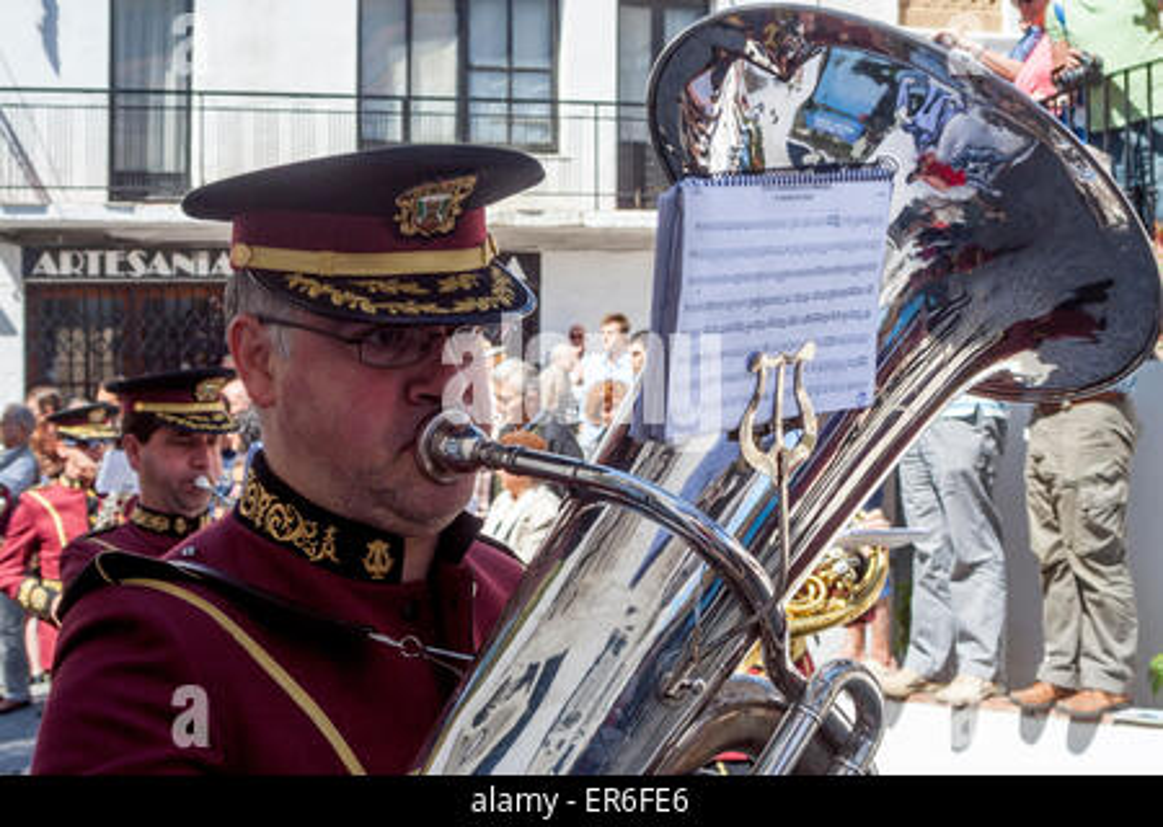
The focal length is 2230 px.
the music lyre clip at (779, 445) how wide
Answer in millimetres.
I'd say 51 mm.

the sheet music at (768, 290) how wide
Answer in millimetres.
I'd say 167 mm.

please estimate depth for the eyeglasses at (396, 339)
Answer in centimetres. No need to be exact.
The depth is 162 cm.

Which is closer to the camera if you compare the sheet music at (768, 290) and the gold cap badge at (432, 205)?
The sheet music is in front.

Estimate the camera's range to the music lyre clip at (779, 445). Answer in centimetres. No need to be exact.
Depth: 146 cm.

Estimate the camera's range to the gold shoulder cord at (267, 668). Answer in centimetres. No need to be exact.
Looks like 158 cm.

